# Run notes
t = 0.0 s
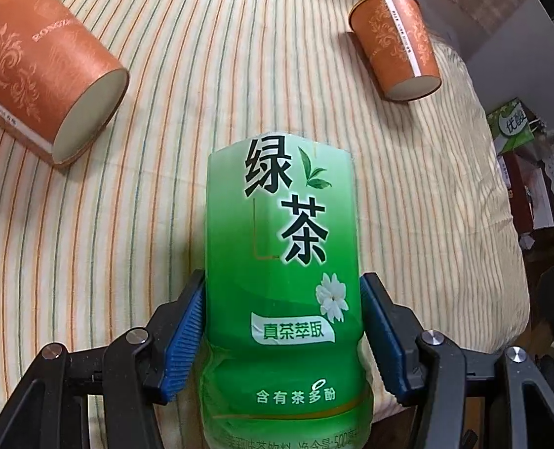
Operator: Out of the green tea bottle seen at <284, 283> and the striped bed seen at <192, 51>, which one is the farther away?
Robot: striped bed
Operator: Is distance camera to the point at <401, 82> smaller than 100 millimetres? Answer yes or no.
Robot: no
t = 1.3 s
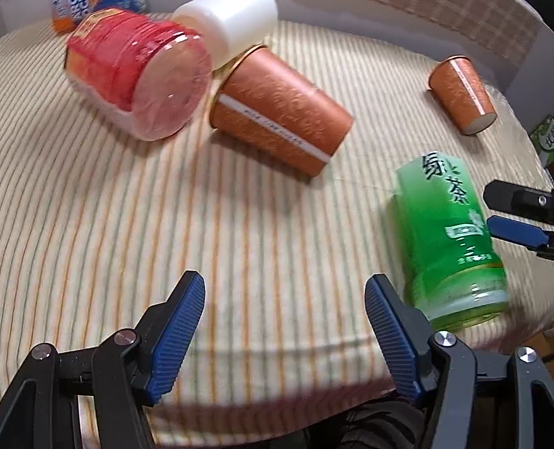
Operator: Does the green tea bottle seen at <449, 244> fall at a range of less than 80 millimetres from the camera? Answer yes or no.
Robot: no
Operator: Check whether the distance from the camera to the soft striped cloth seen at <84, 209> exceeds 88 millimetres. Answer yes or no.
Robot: yes
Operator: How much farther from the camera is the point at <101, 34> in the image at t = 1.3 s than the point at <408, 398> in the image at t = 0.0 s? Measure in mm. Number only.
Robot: 83
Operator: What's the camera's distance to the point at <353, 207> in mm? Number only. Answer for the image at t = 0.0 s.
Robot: 102
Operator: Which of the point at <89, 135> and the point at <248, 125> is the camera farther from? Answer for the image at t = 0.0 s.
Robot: point at <248, 125>
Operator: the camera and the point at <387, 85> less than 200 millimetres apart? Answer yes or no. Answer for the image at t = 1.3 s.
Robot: no
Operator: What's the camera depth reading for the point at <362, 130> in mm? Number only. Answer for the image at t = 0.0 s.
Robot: 206
